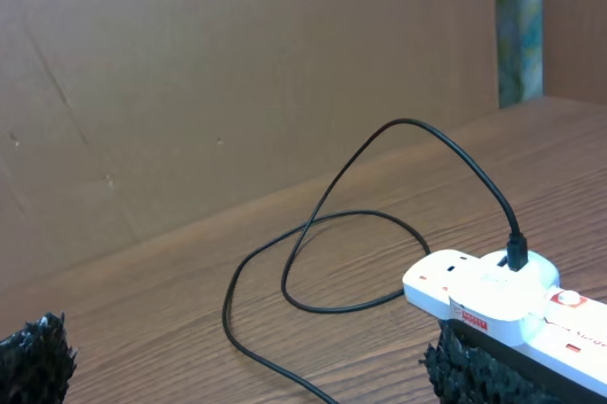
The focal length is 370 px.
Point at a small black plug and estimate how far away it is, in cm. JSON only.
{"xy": [518, 261], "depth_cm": 24.3}
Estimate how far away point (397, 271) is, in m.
0.37
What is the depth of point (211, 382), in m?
0.32
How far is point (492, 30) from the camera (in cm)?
59.0
